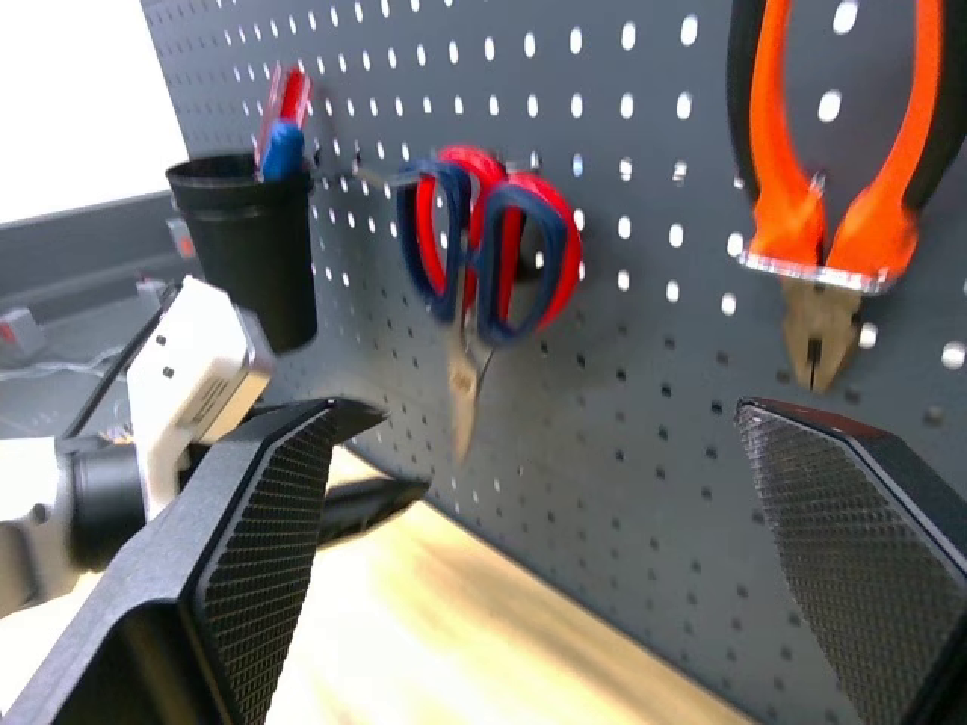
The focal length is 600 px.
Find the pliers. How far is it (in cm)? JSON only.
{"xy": [868, 256], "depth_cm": 15.7}
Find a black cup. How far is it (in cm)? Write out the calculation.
Pixel: (247, 222)
Edges: (202, 268), (309, 231)
Span in pixels = √((309 - 202)² + (268 - 231)²) = 113 px
Real span ≈ 6.3 cm
Distance from the camera = focal length · real span / span in pixels = 600 · 6.3 / 113 = 33.5 cm
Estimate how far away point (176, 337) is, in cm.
20.4
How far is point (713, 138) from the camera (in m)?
0.19
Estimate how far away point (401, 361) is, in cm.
40.6
